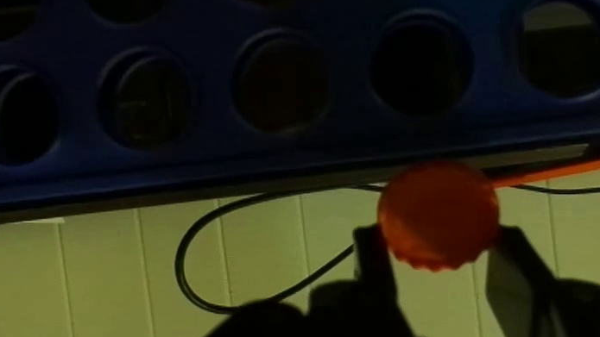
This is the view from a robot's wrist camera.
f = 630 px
<question>How wide is the orange disc at (437, 206) from the gripper's point of view in mm?</question>
<answer>30</answer>
<question>From this vantage point, how far off is the blue board at (191, 28) in mm?</question>
<answer>157</answer>
